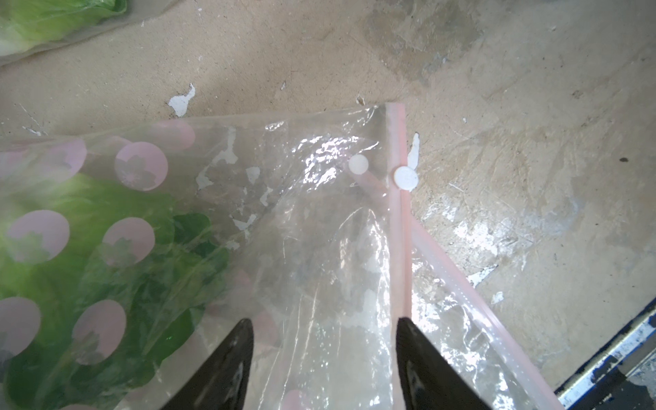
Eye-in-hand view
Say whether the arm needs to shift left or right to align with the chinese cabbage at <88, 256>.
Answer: I'd say left.
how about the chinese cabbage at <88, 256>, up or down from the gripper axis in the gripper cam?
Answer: Shift up, then it points at the chinese cabbage at <88, 256>.
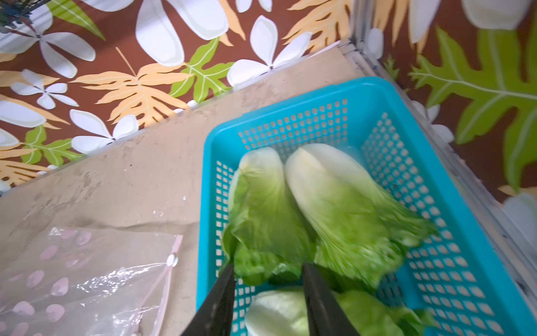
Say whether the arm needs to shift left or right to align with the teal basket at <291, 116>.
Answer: I'd say right.
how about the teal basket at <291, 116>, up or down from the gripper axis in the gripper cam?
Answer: Shift up, then it points at the teal basket at <291, 116>.
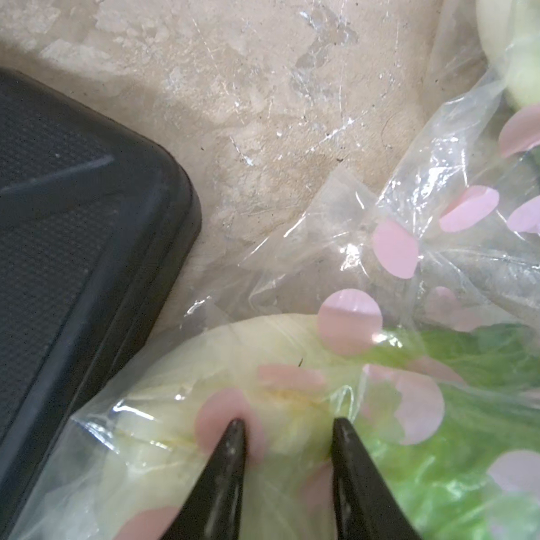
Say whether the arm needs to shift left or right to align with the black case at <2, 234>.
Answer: I'd say left.
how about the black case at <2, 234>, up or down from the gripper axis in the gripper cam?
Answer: Shift up, then it points at the black case at <2, 234>.
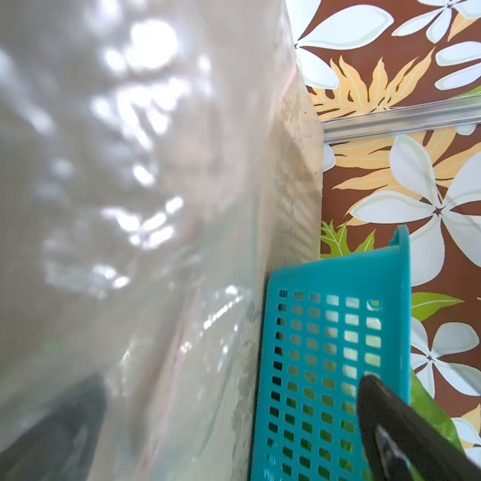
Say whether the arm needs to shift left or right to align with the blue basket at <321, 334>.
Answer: I'd say right.
